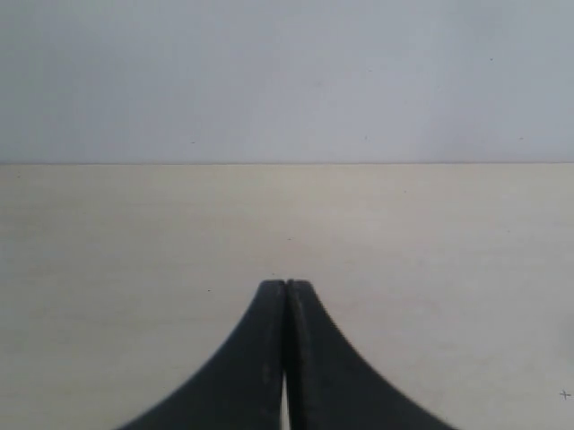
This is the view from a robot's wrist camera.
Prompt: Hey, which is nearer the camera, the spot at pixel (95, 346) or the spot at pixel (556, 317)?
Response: the spot at pixel (95, 346)

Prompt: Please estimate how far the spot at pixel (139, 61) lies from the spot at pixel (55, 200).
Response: about 198 mm

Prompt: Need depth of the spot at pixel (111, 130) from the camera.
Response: about 591 mm

